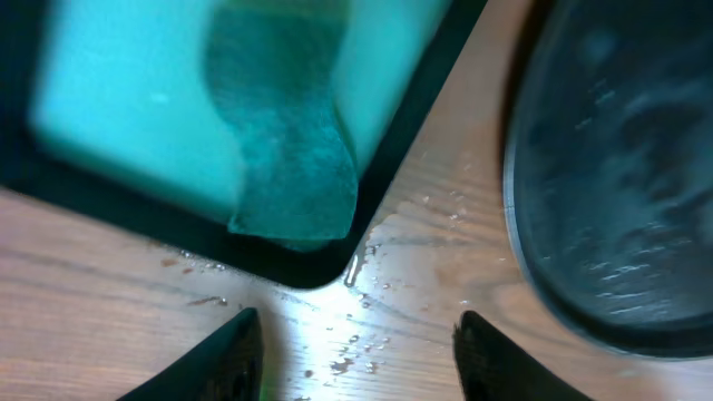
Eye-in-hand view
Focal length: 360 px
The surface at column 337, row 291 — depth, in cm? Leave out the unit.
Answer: 25.2
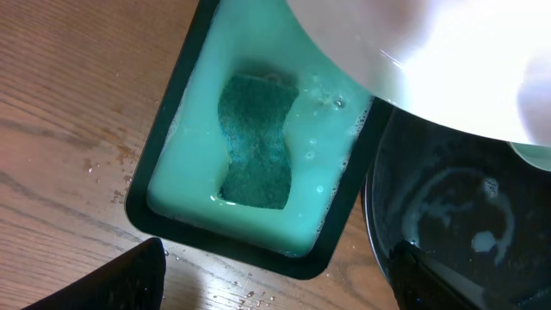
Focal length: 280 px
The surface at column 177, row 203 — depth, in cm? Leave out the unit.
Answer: 26.4
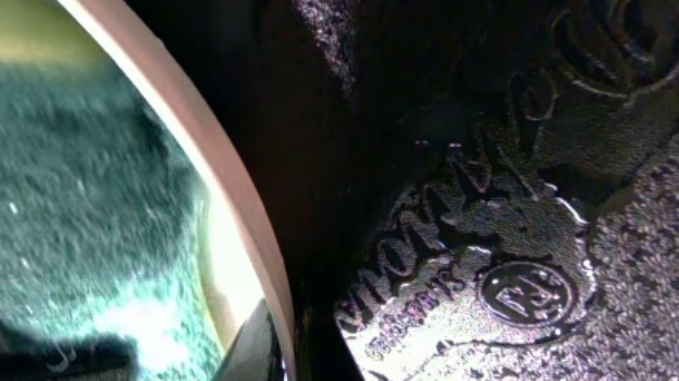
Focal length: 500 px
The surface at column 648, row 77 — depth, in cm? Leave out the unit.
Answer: 6.7
